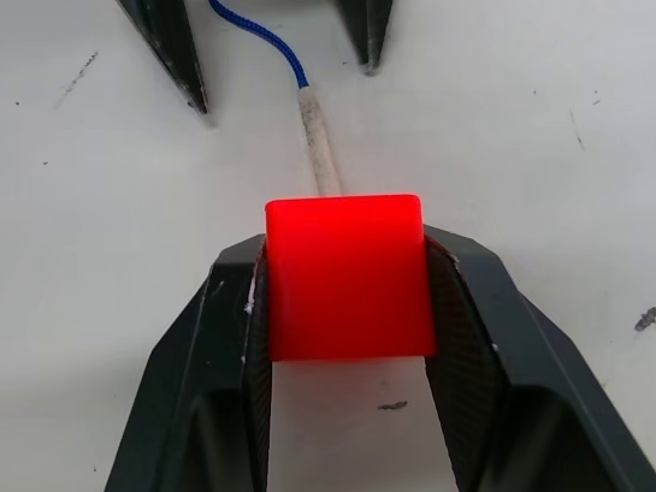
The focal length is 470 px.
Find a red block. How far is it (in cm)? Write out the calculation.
Pixel: (350, 274)
Endpoints: (347, 198), (353, 359)
Apparent size = sqrt((353 - 347)^2 + (359 - 198)^2) = 161 px
Actual size: about 2.8 cm
Depth = focal length * actual size / apparent size = 470 * 2.8 / 161 = 8.2 cm
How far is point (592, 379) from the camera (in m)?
0.06
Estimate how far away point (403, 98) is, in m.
0.12
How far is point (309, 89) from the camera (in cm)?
12.4
